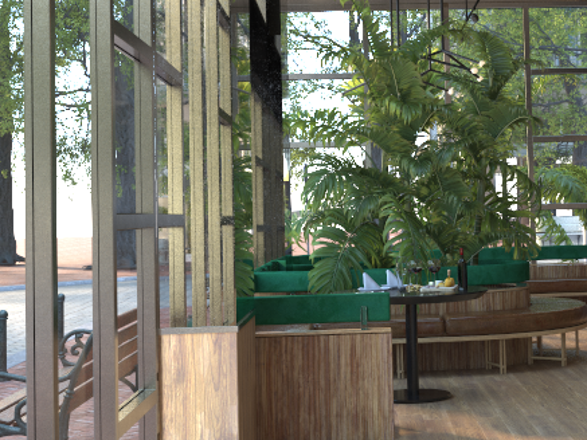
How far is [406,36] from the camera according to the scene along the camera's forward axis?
14135mm

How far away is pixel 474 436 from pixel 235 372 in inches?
67.0

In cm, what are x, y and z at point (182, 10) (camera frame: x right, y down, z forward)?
(-55, -105, 598)

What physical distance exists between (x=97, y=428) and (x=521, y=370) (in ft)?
17.5

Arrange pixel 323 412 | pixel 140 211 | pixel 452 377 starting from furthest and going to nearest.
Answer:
pixel 452 377, pixel 323 412, pixel 140 211

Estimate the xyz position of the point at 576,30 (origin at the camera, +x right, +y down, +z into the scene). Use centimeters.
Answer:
(341, -229, 1402)

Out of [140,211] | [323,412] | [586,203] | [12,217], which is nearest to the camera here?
[12,217]

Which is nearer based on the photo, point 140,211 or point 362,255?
point 140,211

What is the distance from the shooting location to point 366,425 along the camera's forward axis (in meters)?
6.95

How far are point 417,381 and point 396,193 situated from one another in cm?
203

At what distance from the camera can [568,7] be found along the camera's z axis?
14.0 meters

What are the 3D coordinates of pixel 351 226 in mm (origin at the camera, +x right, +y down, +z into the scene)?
(492, 50, 10105)

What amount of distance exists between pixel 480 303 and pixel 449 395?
162cm

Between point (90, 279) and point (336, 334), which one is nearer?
point (90, 279)

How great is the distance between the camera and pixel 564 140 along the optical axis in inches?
550

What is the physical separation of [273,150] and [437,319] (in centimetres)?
198

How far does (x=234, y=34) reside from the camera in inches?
241

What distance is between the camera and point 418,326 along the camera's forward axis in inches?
367

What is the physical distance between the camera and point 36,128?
13.1 ft

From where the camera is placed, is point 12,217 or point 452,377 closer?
point 12,217

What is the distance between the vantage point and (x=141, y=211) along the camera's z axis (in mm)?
5932

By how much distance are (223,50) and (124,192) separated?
3.11ft

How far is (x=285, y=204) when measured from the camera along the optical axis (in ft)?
33.2
